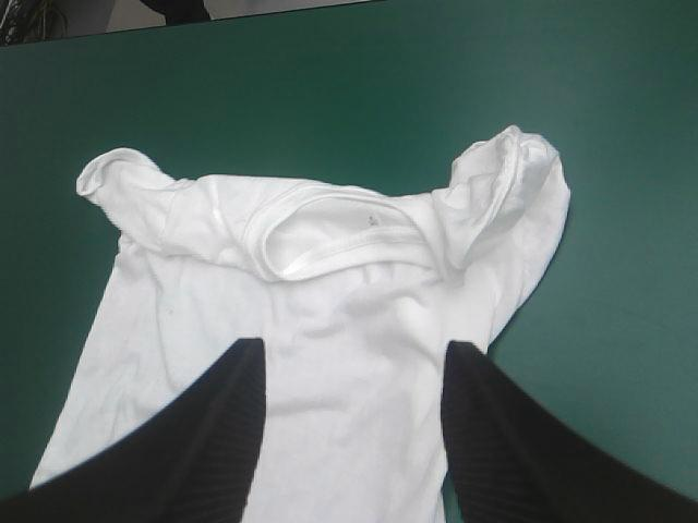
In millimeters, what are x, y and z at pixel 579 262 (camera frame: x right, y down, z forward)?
(160, 18, 374)

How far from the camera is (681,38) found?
384mm

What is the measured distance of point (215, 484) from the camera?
8.3cm

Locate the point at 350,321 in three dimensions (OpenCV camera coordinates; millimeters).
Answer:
(2, 63, 393)

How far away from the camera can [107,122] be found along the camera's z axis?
59.4 cm

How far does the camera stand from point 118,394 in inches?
18.79

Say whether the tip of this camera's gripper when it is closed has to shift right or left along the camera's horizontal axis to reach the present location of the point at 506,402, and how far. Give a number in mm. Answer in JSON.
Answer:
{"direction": "right", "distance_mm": 25}

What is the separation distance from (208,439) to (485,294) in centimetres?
32.3

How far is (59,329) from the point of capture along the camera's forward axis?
0.527 meters

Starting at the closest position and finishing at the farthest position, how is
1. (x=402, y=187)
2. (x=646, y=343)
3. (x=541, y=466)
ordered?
(x=541, y=466), (x=646, y=343), (x=402, y=187)

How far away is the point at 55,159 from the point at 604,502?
0.665m

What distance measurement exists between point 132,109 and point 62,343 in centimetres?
25.1

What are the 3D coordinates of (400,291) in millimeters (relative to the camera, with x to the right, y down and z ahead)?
(38, 39, 382)

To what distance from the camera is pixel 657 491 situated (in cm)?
6.7

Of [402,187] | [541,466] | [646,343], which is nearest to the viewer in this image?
[541,466]

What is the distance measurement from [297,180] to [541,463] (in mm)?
399

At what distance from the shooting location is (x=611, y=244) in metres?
0.369

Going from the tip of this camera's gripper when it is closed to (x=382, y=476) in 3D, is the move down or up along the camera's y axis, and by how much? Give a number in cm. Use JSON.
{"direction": "down", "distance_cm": 13.3}

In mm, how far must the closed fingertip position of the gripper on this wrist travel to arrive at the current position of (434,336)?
267

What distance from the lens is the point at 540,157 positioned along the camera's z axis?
0.381 m

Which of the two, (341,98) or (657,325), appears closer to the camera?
(657,325)

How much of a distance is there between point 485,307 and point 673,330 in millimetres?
113

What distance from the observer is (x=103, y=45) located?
63.8cm

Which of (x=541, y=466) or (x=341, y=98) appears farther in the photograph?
(x=341, y=98)

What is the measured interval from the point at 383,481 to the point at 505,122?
277 millimetres

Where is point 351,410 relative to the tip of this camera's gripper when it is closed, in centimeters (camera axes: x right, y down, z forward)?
(0.2, 9.4, 26.9)

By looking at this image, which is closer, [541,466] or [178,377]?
[541,466]
